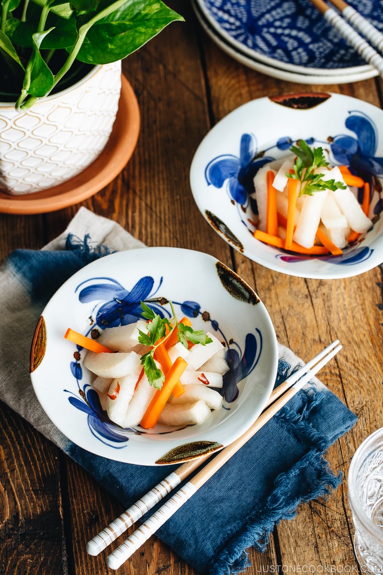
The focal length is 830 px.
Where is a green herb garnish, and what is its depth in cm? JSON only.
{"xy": [160, 334], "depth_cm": 53.5}
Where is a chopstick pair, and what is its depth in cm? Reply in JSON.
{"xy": [198, 477], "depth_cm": 52.4}
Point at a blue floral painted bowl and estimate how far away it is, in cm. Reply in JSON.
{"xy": [121, 305], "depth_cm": 58.1}
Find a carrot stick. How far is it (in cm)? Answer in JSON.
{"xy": [293, 245], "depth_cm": 61.6}
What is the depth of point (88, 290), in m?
0.57
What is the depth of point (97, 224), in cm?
64.1
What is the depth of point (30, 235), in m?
0.66
